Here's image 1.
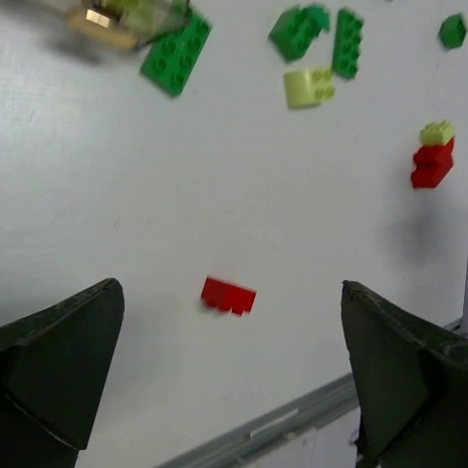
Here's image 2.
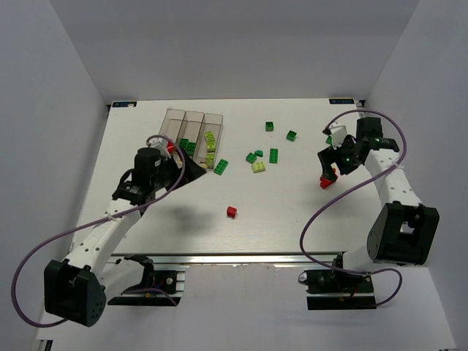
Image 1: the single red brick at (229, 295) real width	0.023 metres
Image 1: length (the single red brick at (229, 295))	0.045 metres
